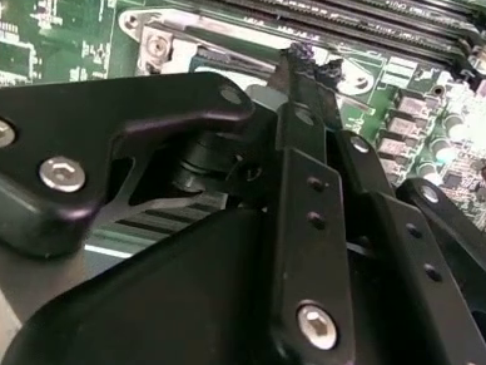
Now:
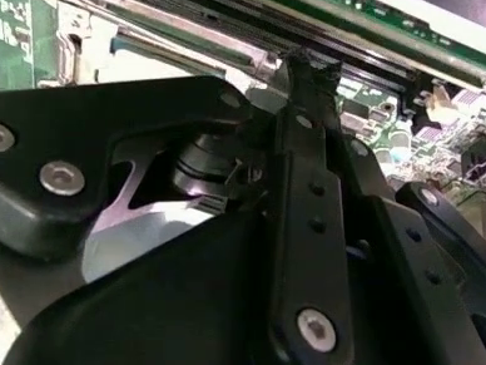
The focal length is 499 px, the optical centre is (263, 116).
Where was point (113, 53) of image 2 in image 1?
hidden
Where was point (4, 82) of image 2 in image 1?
hidden
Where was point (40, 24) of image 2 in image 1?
[118, 63]
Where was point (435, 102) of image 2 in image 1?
out of view
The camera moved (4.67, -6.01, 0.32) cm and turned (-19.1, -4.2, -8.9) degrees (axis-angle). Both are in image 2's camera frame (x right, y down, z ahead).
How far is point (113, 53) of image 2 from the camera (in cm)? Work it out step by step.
Same point in image 1: hidden, so can't triangulate
Depth ≈ 17.7 cm
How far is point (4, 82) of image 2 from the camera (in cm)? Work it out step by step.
Same point in image 1: hidden, so can't triangulate
Depth ≈ 21.5 cm
